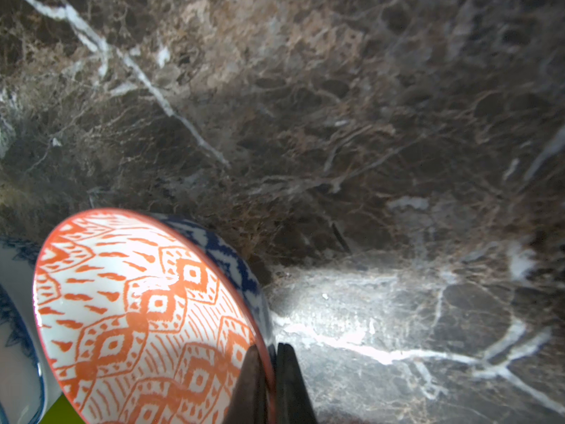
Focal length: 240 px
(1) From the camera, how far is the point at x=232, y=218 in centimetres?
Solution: 13.0 centimetres.
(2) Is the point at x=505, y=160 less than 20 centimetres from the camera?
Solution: Yes.
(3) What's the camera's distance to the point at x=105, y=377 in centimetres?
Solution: 11.9 centimetres.
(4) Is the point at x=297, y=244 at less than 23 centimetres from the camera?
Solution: Yes.
